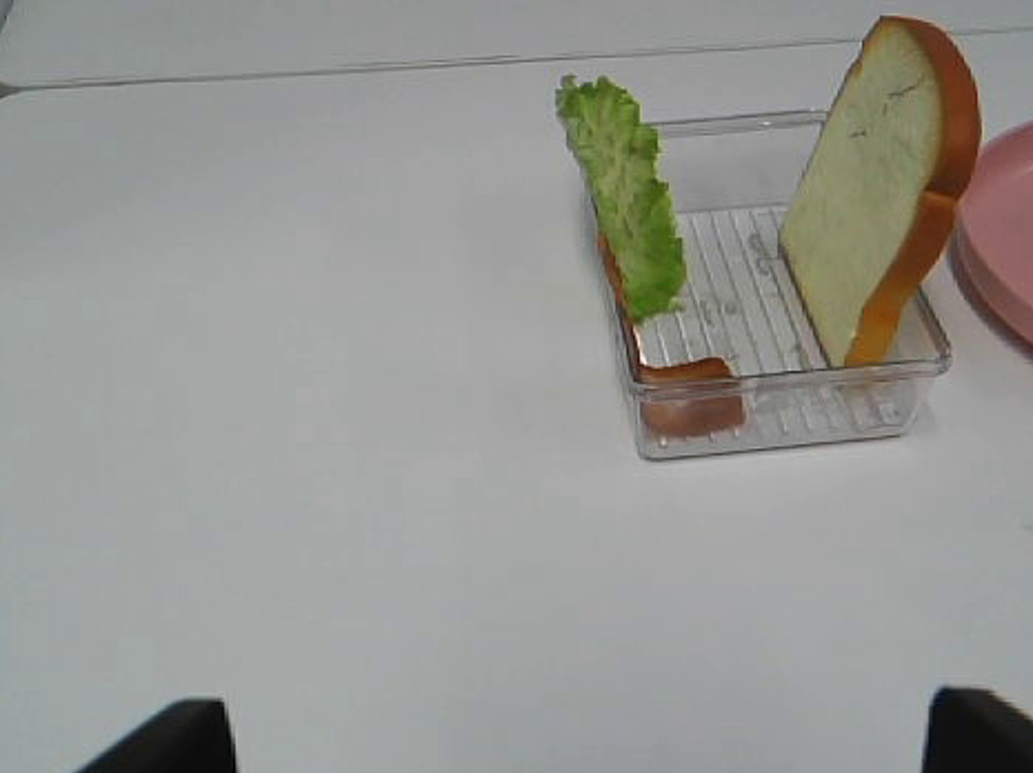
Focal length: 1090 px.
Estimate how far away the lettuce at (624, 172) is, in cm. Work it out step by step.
Real size: about 11.0 cm
Opposite edges: (593, 84), (672, 308)
Size in pixels = sqrt((672 - 593)^2 + (308 - 84)^2) = 238 px
Depth = focal length * real size / size in pixels = 1090 * 11.0 / 238 = 50.4 cm
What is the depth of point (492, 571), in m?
0.44
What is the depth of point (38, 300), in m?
0.54
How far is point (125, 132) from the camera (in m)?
0.64
